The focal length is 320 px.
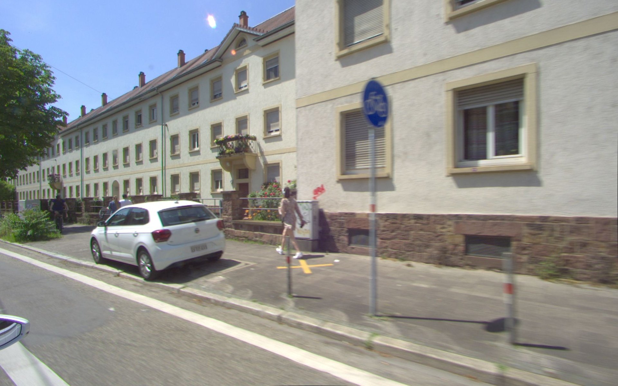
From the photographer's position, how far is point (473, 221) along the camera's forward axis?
6.08 m

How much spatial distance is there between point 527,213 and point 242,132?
1689 centimetres

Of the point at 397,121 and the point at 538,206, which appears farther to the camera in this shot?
the point at 397,121

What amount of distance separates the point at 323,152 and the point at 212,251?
3698 millimetres

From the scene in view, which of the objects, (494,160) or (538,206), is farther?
(494,160)

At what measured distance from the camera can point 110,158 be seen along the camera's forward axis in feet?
109

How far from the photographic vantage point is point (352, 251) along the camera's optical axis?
770 cm

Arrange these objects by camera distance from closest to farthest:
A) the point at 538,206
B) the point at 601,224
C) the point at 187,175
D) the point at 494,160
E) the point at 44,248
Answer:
the point at 601,224, the point at 538,206, the point at 494,160, the point at 44,248, the point at 187,175

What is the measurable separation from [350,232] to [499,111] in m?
4.01

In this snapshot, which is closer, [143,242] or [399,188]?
[143,242]

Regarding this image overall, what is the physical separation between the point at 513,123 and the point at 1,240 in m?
17.1

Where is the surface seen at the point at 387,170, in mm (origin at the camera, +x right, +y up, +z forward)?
(1817, 629, 7407)

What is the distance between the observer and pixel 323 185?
8354mm

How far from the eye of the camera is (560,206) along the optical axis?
5.30 m

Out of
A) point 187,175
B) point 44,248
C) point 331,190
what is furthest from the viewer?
point 187,175

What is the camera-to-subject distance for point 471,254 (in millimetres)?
6127

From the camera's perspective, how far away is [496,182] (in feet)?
19.3

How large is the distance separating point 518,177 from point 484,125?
4.42 feet

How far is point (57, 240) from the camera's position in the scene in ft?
37.9

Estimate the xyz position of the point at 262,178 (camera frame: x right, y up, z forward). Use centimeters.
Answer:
(-274, 117, 1853)

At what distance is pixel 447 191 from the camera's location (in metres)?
6.42

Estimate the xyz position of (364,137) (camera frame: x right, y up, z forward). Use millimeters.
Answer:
(1356, 1450, 7768)

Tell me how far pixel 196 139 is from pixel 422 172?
1984 centimetres
